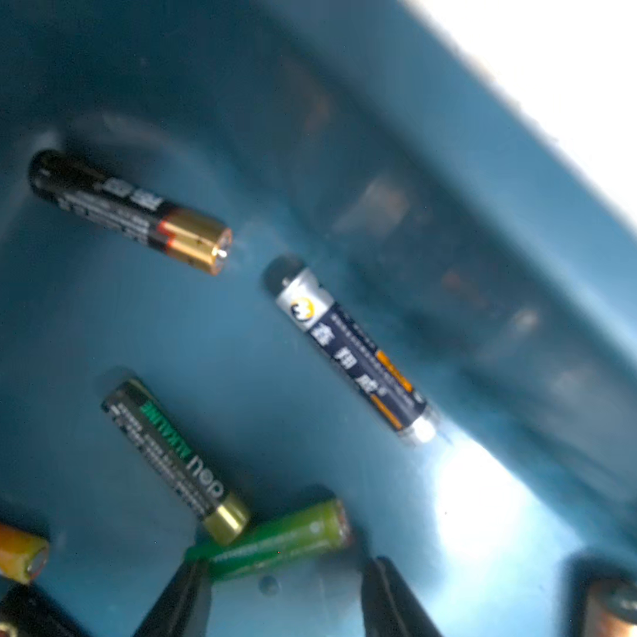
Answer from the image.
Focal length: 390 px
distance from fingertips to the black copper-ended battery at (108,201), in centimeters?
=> roughly 9.2 centimeters
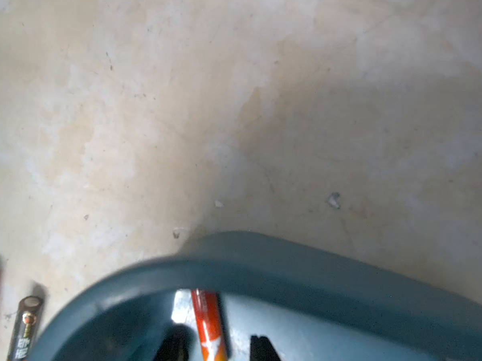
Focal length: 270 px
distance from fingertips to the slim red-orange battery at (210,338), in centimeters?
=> roughly 1.6 centimeters
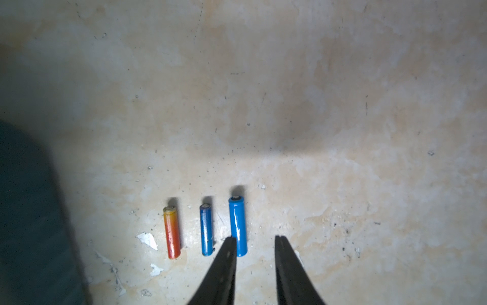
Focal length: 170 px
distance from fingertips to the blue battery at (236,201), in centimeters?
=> roughly 5.4 centimeters
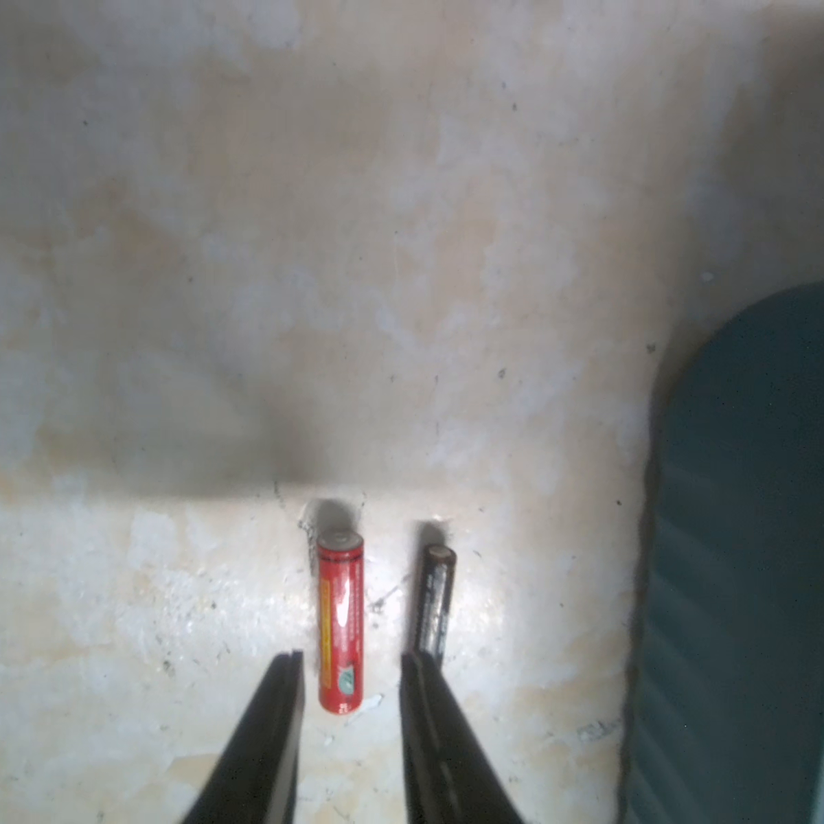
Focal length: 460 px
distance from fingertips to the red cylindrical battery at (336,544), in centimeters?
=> roughly 3.5 centimeters
